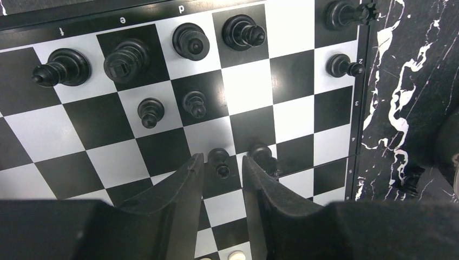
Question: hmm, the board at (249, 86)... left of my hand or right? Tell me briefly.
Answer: From the hand's current position, the board at (249, 86) is to the right.

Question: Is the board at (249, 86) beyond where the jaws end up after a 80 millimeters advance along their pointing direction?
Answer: Nope

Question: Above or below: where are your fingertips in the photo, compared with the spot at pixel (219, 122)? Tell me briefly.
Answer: In the photo, the fingertips are below the spot at pixel (219, 122).

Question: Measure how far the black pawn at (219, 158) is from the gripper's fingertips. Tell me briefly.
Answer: The Euclidean distance from the gripper fingertips to the black pawn at (219, 158) is 0.014 meters.

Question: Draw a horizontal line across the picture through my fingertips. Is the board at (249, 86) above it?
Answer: Yep.

